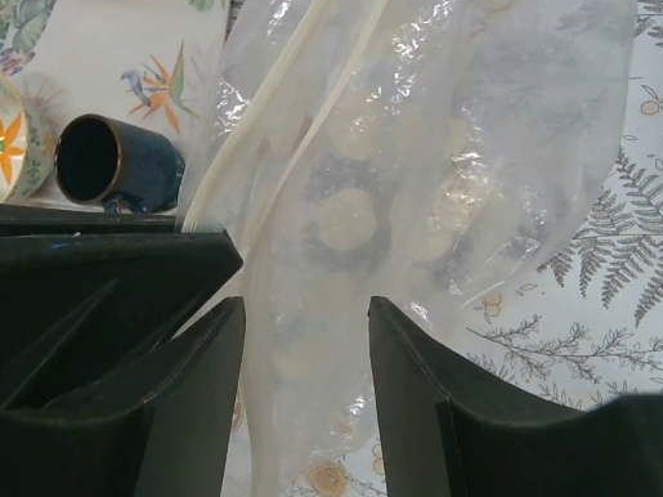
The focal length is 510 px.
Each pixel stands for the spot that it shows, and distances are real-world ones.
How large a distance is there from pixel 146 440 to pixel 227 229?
0.09 metres

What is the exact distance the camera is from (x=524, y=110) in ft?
1.03

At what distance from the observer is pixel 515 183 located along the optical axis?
1.027ft

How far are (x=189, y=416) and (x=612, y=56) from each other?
1.045ft

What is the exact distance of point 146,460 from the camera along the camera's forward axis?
6.3cm

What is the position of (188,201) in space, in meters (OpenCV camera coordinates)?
(-0.041, -0.013, 0.142)

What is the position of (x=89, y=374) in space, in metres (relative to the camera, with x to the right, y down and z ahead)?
(-0.064, 0.033, 0.130)

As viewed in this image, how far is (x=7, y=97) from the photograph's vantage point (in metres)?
0.44

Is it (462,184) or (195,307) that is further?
(462,184)

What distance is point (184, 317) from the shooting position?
5.63 inches

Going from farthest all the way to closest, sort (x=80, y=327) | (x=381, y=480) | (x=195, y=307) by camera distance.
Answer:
1. (x=381, y=480)
2. (x=195, y=307)
3. (x=80, y=327)

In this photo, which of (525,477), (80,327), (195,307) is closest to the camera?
(525,477)

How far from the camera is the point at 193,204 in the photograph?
0.454ft

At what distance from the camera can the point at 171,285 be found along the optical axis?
0.451 ft

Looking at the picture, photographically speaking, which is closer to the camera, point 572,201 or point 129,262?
point 129,262

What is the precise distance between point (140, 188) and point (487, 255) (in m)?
0.24

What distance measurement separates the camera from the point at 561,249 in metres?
0.31

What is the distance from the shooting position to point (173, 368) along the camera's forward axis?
8.9 cm

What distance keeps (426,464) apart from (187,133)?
0.38 meters

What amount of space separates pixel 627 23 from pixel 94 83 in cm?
41.6

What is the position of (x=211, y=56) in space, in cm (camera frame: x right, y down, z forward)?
(-9.7, -15.5, 40.1)

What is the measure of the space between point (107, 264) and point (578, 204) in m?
0.27
